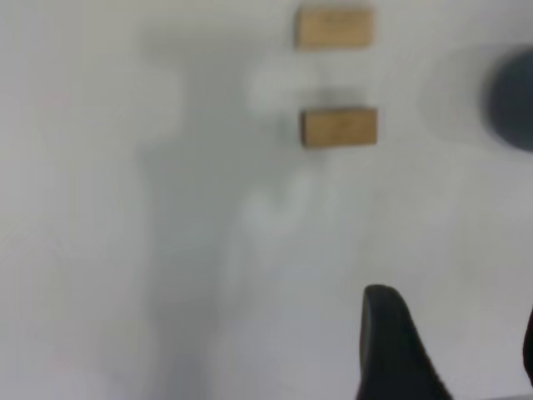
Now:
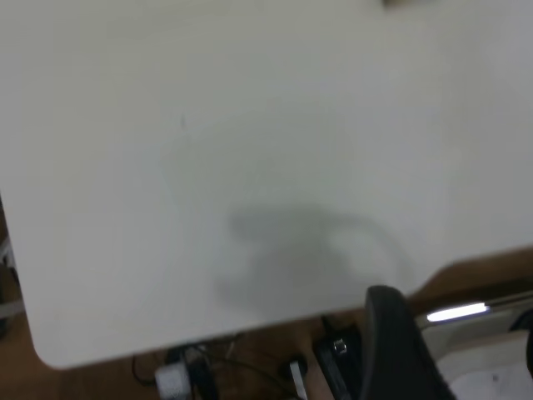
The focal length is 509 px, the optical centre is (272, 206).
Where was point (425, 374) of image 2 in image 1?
on the gripper
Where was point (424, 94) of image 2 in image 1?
[316, 250]
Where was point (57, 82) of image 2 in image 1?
out of view
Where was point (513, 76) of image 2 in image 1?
[405, 249]
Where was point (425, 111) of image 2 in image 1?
[314, 267]
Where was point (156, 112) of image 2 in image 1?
[14, 212]
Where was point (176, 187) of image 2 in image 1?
[29, 299]
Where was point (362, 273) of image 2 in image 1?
out of view
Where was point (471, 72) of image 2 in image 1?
[367, 238]
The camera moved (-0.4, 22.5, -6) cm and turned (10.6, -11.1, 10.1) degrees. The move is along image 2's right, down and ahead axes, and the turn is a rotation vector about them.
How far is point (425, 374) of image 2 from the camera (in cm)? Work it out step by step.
In image 1: it moves with the camera, so can't triangulate
Estimated depth ≈ 8.6 cm
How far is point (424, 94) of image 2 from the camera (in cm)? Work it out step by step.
In image 1: (316, 250)
Lens distortion: small
Without the rotation = (316, 250) rotated by (-10.6, 11.1, -10.1) degrees = (438, 333)
Parallax in y = 333 − 94 = 239 px
Pixels from centre = 333 − 206 = 127 px
Depth = (focal length × move down − pixels from centre × move ahead) / parallax = (509 × 22.5 − 127 × (-6)) / 239 = (11452.5 − (-762)) / 239 = 12214.5 / 239 = 51.1 cm
